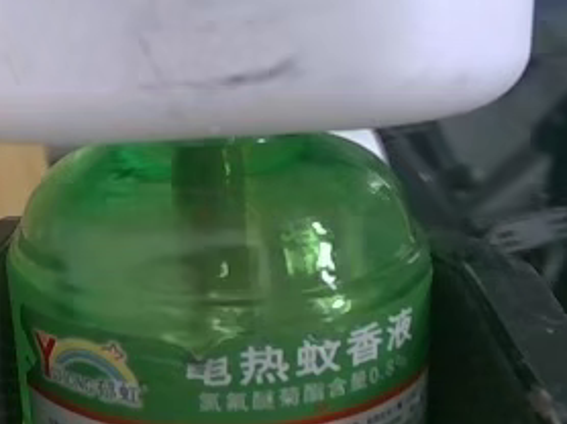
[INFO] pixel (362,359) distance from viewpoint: 7.3 cm
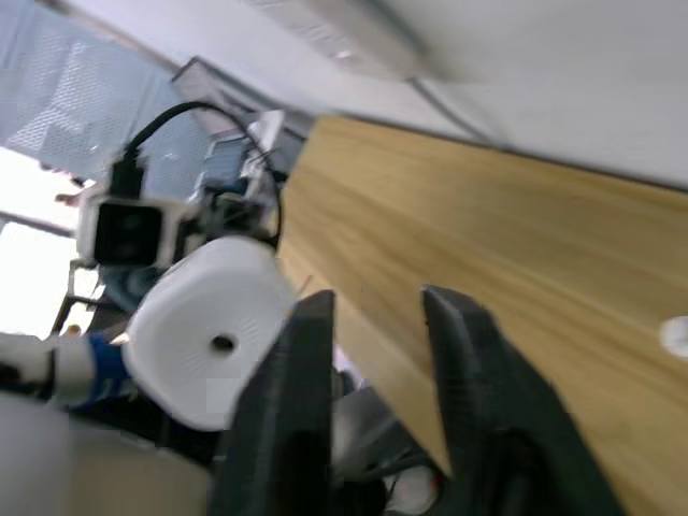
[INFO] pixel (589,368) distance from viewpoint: 31.6 cm
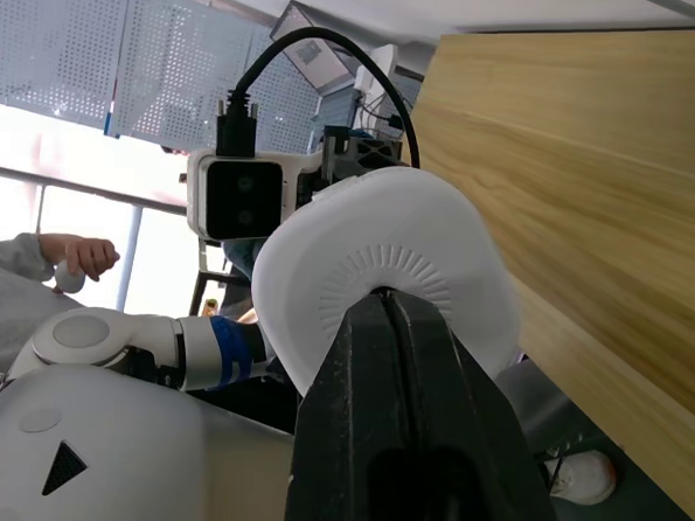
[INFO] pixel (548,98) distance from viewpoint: 47.1 cm
